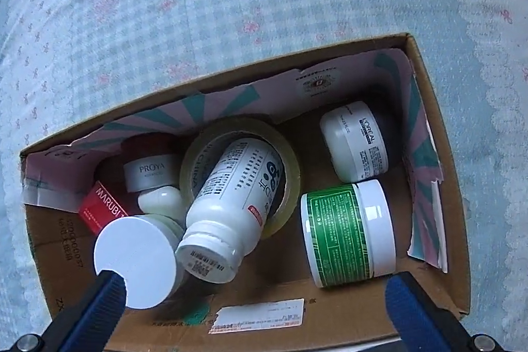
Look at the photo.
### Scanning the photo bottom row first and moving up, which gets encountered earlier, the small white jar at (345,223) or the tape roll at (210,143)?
The small white jar.

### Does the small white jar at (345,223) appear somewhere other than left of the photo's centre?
Yes.

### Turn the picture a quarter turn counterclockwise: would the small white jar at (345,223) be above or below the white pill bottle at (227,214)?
Above.

